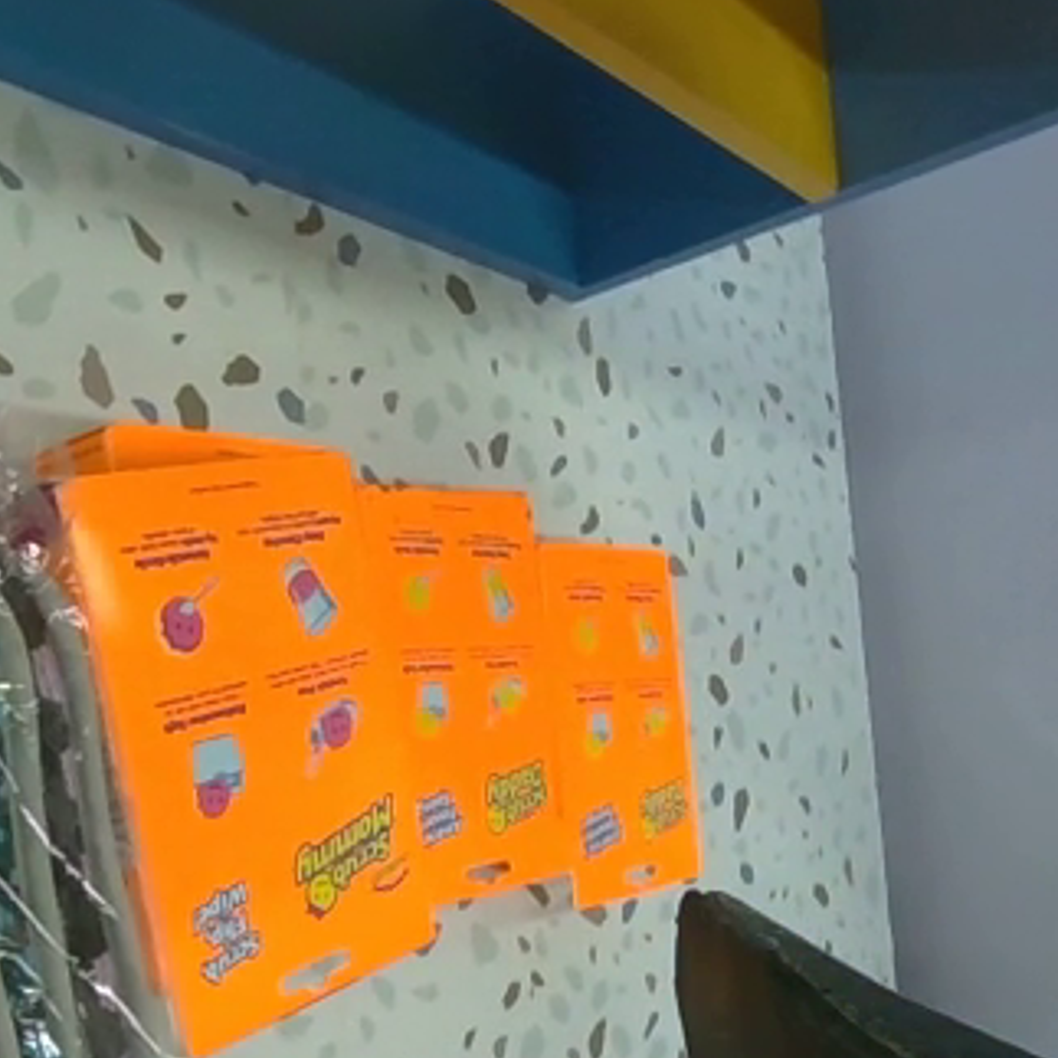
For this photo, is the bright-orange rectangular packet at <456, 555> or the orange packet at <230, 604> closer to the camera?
The orange packet
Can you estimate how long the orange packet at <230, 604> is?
14.9 centimeters
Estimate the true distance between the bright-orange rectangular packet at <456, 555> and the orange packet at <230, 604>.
15.8 centimeters
